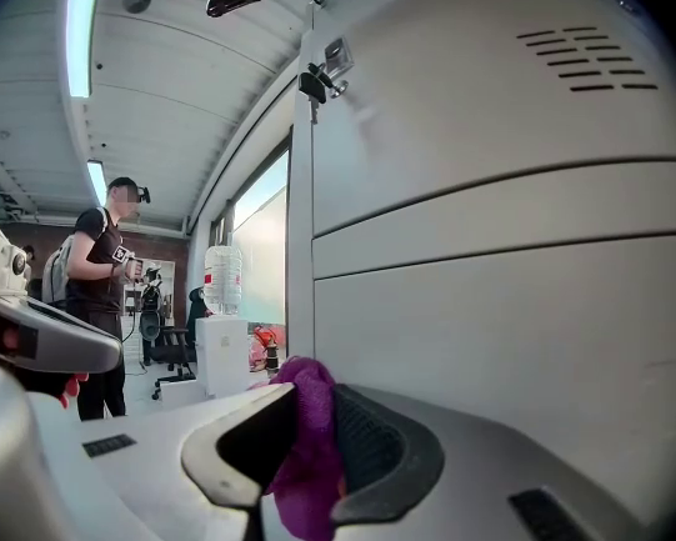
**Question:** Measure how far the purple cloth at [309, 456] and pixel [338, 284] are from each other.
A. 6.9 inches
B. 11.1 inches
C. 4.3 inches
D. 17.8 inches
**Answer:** C. 4.3 inches

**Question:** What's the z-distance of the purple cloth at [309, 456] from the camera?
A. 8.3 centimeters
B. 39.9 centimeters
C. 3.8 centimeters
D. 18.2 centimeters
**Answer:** A. 8.3 centimeters

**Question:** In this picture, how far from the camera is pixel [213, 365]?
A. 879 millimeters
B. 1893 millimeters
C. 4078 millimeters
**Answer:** A. 879 millimeters

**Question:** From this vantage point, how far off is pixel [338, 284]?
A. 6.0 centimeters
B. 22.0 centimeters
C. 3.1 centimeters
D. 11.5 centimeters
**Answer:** D. 11.5 centimeters

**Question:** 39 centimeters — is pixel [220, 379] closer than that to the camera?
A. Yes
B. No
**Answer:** B. No

